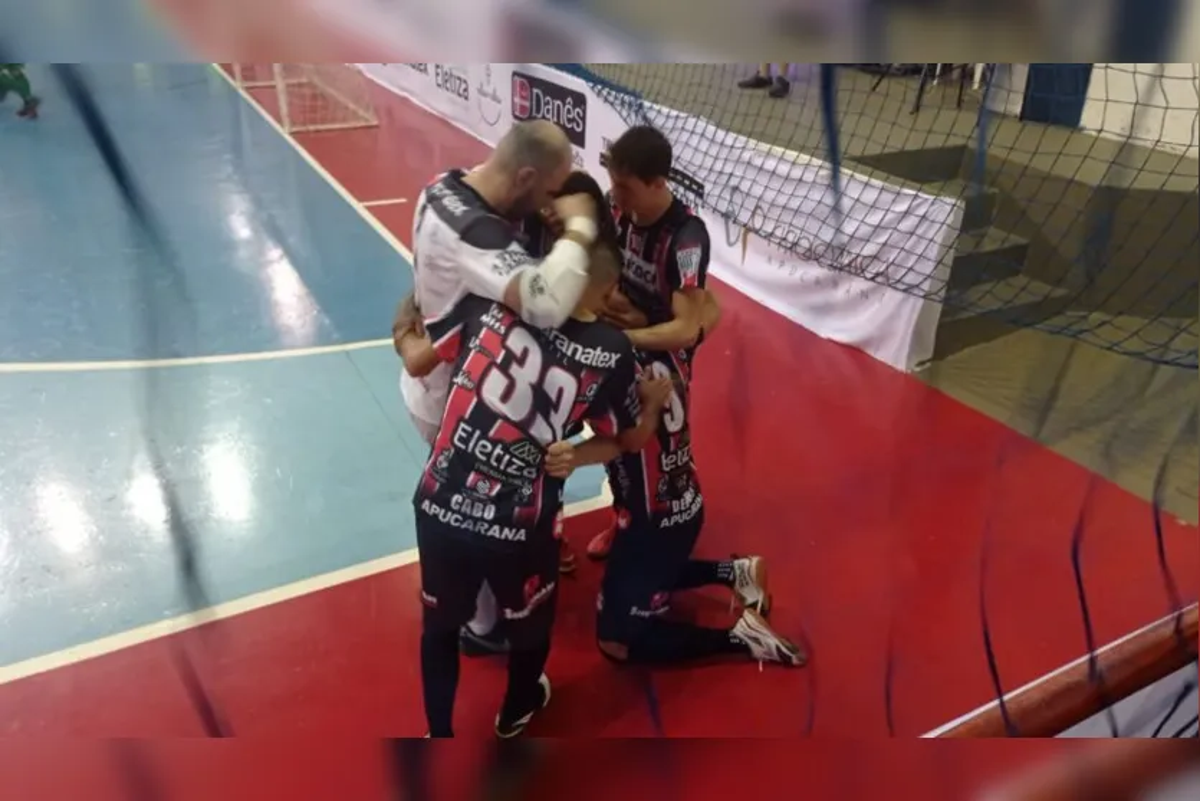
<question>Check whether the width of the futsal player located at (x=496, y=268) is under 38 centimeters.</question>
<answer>No</answer>
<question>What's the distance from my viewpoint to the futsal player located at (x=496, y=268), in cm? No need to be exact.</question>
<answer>About 349 centimeters</answer>
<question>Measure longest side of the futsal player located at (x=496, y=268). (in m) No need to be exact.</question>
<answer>About 1.67 meters</answer>
